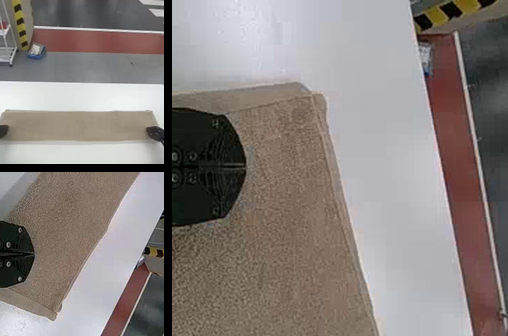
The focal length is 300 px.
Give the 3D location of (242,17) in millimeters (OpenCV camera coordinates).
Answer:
(-71, -111, 223)

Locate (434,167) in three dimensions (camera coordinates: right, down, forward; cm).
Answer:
(13.5, -0.1, 42.8)

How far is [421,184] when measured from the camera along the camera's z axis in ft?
1.32

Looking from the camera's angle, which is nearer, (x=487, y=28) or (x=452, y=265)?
(x=452, y=265)

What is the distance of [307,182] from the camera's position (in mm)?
258

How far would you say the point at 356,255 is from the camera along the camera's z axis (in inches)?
11.79

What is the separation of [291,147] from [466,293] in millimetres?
2722

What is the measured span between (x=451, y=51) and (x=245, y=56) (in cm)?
270.0

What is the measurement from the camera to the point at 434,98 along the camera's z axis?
225.8 centimetres

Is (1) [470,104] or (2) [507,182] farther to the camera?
(2) [507,182]

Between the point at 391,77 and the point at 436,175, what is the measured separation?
0.519 feet

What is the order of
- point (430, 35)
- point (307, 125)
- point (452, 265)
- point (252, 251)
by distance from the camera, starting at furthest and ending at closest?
1. point (430, 35)
2. point (452, 265)
3. point (307, 125)
4. point (252, 251)

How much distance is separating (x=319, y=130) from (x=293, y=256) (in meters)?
0.11

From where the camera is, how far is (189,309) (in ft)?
0.62

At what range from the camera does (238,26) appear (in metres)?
0.22

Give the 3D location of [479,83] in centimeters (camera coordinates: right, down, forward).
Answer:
(142.2, -86.6, 304.2)

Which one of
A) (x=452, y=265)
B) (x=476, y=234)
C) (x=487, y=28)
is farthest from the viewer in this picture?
(x=487, y=28)

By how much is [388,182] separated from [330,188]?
96 mm

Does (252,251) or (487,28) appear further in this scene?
(487,28)

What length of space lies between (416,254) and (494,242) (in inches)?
125.41

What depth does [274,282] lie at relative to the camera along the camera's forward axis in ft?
0.76

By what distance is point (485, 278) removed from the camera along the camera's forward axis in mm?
2843

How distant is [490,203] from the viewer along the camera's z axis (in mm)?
3076
